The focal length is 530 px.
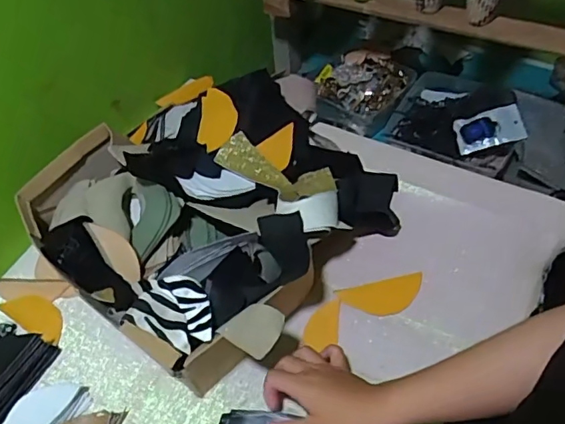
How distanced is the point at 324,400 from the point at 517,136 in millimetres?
544

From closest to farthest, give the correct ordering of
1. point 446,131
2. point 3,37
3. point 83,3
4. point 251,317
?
point 251,317 → point 3,37 → point 83,3 → point 446,131

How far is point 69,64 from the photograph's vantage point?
0.708 m

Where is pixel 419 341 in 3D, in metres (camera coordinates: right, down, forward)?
(0.156, 0.149, 0.606)

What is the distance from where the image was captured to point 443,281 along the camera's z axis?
0.688 m

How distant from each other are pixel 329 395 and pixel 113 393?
0.844 feet

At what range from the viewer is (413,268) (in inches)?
27.56

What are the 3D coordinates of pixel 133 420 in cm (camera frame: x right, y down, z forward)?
(-16.5, 23.2, 56.8)

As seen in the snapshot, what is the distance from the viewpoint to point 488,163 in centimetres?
84.0

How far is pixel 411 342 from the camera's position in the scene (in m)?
0.605

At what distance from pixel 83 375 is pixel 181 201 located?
9.18 inches

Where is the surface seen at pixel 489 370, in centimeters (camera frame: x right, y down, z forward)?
(17.0, 13.1, 44.0)

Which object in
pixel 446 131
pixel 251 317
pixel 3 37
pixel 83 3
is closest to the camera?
pixel 251 317

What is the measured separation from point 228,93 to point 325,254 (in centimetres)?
24.9

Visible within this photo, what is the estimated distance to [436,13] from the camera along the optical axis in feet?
2.501

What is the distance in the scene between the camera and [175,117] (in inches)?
33.24

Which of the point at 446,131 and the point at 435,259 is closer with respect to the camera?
the point at 435,259

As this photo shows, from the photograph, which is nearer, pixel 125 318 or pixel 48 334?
pixel 125 318

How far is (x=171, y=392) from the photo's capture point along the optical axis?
0.586 metres

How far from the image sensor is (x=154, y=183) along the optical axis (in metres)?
0.610

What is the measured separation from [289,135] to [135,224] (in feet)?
0.757

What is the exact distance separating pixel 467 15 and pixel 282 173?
33.4 centimetres
